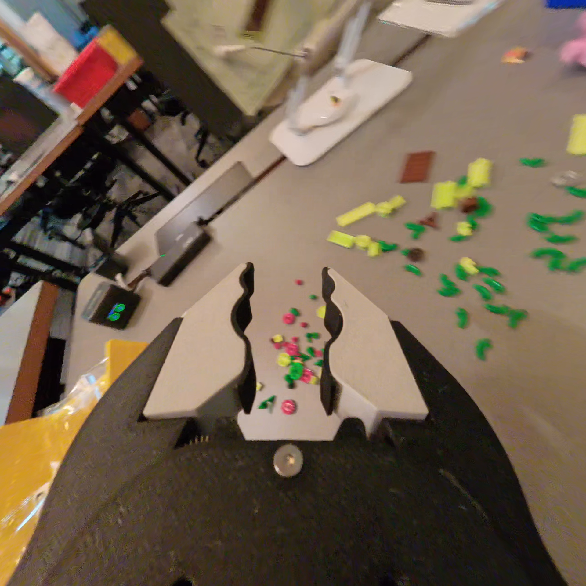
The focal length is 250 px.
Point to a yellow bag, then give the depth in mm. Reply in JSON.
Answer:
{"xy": [38, 444], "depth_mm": 336}

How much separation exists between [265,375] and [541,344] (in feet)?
0.857

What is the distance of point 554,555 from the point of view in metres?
0.156

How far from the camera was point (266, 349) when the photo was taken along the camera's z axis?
0.311 m

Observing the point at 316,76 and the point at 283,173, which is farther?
the point at 316,76

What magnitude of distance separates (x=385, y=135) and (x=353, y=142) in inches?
1.98

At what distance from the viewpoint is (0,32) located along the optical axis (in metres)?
3.216

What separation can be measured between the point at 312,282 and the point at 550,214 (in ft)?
0.794

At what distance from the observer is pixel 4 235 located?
150.3 cm

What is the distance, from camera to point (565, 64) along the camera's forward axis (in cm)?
28.4

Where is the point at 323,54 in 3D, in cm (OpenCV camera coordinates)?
(3.8, -29.3, 30.3)

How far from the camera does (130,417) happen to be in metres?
0.062

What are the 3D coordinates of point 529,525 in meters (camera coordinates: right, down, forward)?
(0.044, 0.043, 0.045)

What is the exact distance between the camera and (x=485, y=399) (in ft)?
0.658

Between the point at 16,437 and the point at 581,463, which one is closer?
the point at 581,463

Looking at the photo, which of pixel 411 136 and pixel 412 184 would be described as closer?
pixel 412 184

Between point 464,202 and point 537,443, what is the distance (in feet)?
0.723

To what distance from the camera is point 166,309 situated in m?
0.434
